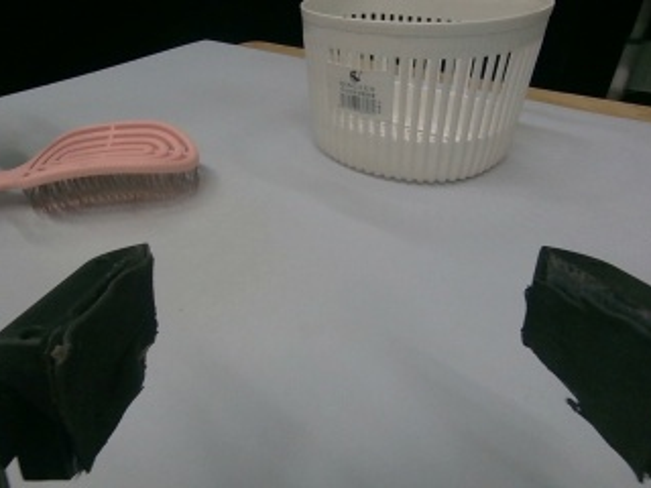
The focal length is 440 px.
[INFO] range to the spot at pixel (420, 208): 28 cm.
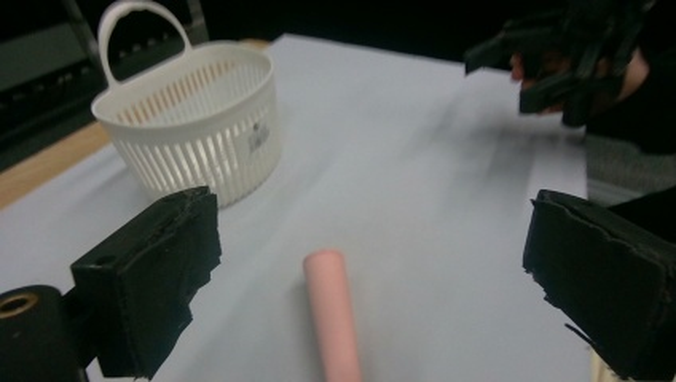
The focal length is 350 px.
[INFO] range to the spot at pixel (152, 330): 7 cm.
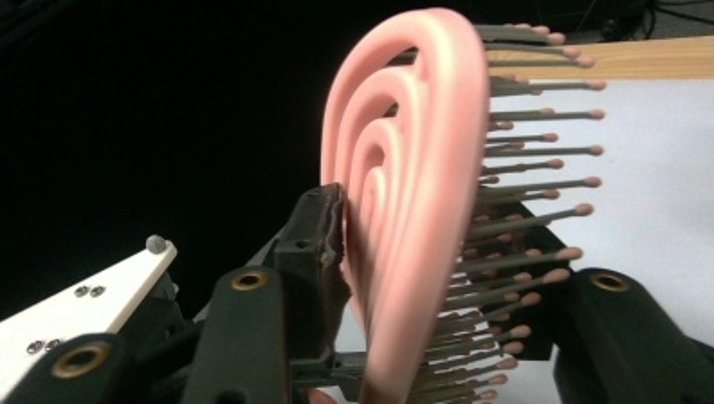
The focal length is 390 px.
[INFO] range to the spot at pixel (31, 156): 79 cm.
